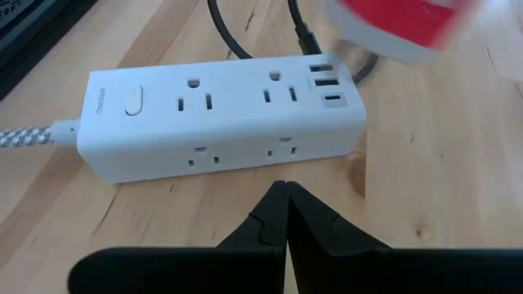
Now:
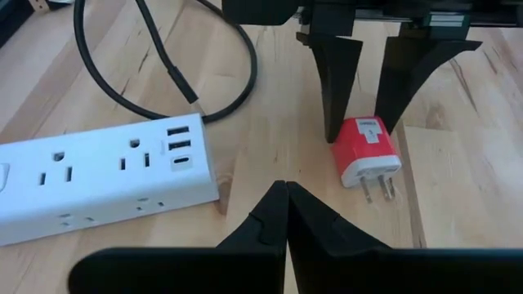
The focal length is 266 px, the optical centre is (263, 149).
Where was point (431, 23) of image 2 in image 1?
out of view
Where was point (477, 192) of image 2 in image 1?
out of view
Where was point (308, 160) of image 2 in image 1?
[450, 144]
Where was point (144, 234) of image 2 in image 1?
hidden
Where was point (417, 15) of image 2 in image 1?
out of view
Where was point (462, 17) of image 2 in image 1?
out of view
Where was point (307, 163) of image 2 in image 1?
[450, 147]
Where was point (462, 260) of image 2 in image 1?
on the gripper
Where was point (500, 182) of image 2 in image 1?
out of view
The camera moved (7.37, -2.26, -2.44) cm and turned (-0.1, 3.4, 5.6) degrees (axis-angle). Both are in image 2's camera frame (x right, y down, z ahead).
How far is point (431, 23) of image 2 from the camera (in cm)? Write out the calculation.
Same point in image 1: out of view, so can't triangulate
Estimated depth ≈ 14.9 cm
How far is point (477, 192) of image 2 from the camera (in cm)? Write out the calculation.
Same point in image 1: out of view, so can't triangulate
Estimated depth ≈ 19.1 cm
